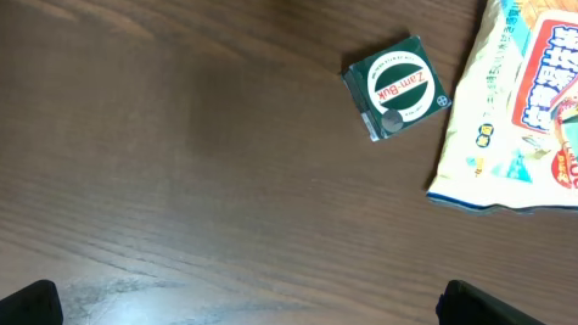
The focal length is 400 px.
My fingers vs the teal packet seen at <393, 83>: how far apart, left to right? Answer in inches. No need to be exact. right by 4 inches
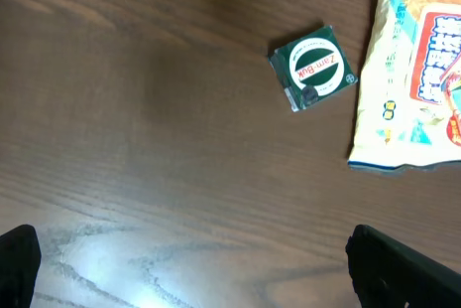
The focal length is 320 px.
My fingers vs the green pack: how far apart, left to right? Answer in inches. No need to be exact. right by 4 inches
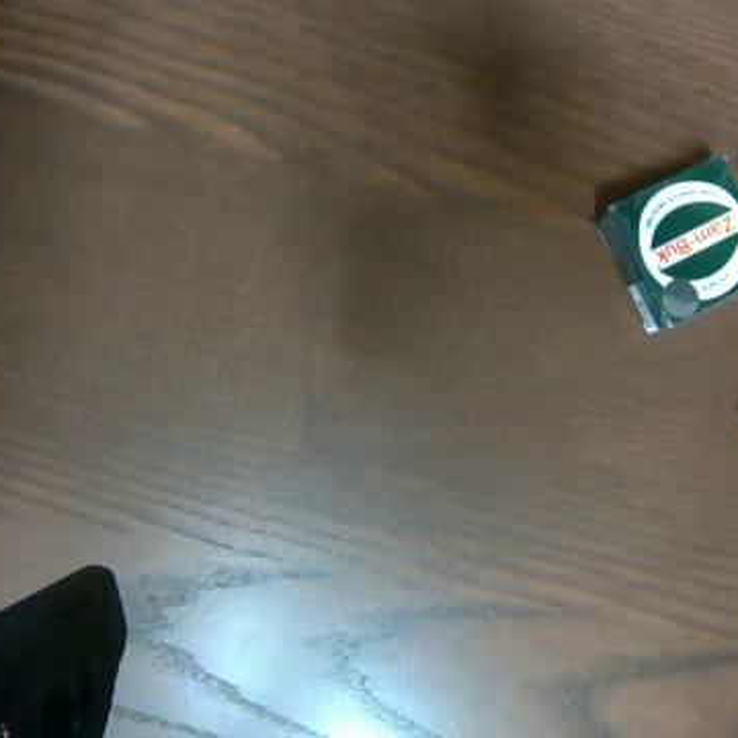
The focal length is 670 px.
My fingers vs the green pack: how far apart, left to right? Answer in inches. No need to be exact. right by 4 inches
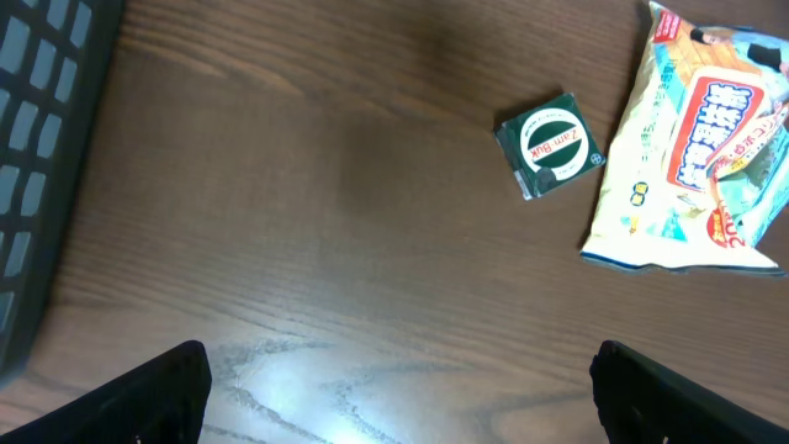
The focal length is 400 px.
My fingers vs the teal packet seen at <546, 141>: how far apart, left to right? Answer in inches. No need to be exact. right by 4 inches
